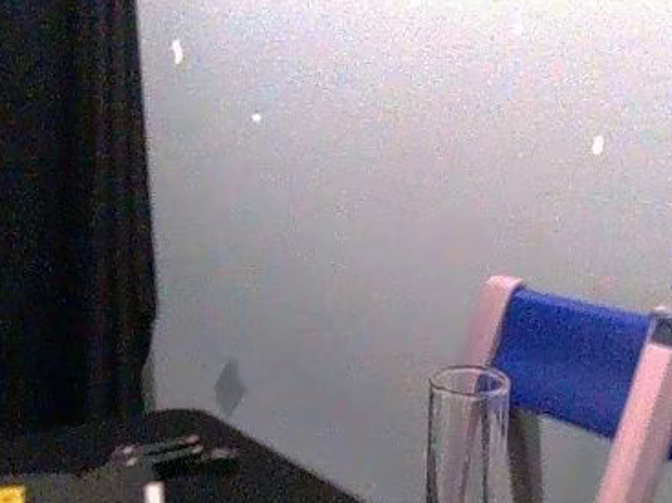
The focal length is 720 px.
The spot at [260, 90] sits 82.2 centimeters from the camera.
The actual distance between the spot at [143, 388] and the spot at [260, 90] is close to 49.0 centimeters.
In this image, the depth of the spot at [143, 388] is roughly 106.9 centimeters.
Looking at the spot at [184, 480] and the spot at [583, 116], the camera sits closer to the spot at [583, 116].
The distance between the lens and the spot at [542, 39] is 53.2 centimeters.
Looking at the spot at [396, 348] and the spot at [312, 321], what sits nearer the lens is the spot at [396, 348].
